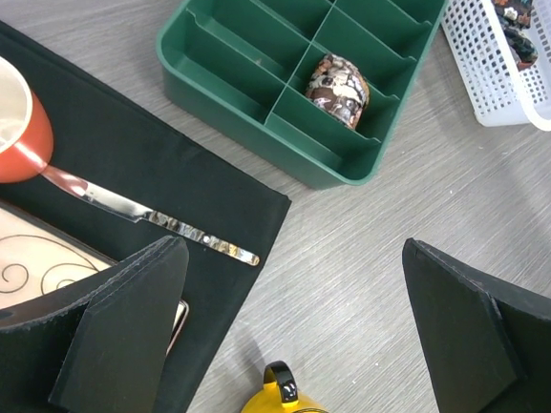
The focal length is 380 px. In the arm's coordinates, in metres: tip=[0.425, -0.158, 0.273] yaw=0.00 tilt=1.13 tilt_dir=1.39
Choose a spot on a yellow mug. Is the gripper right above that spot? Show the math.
Yellow mug: at (277, 406)
Going straight down, the gripper lands at: (209, 268)
Error right in the image: about 0.056 m
Error up in the image: about -0.119 m
Image right, in the arm's axes = (cos(yaw), sin(yaw)) = (cos(0.00), sin(0.00)) = (1.000, 0.000)
Image up, in the arm's axes = (-sin(yaw), cos(yaw)) = (0.000, 1.000)
Move = error right * image right + error up * image up = 0.056 * (1.000, 0.000) + (-0.119) * (0.000, 1.000) = (0.056, -0.119) m
Goal = tip + move = (0.425, -0.158) + (0.056, -0.119) = (0.481, -0.277) m
Length of the move = sqrt(0.056^2 + (-0.119)^2) = 0.132 m
Lined up (within 0.02 m)? 0.132 >= 0.02, so no
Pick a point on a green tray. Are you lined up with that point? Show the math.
Green tray: at (230, 54)
Going straight down, the gripper lands at: (209, 268)
Error right in the image: about 0.001 m
Error up in the image: about 0.204 m
Image right, in the arm's axes = (cos(yaw), sin(yaw)) = (cos(0.00), sin(0.00)) = (1.000, 0.000)
Image up, in the arm's axes = (-sin(yaw), cos(yaw)) = (0.000, 1.000)
Move = error right * image right + error up * image up = 0.001 * (1.000, 0.000) + 0.204 * (0.000, 1.000) = (0.001, 0.204) m
Goal = tip + move = (0.425, -0.158) + (0.001, 0.204) = (0.426, 0.046) m
Length of the move = sqrt(0.001^2 + 0.204^2) = 0.204 m
Lined up (within 0.02 m)? 0.204 >= 0.02, so no
